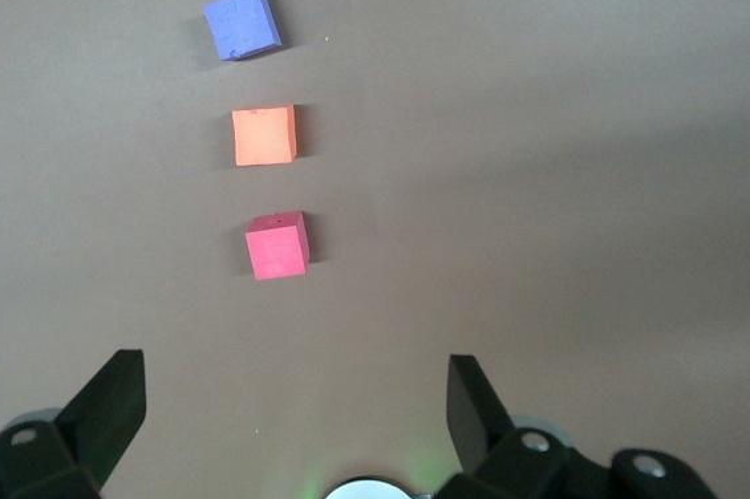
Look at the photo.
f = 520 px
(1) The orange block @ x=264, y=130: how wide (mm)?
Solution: 65 mm
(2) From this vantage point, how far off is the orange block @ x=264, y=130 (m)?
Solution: 0.557 m
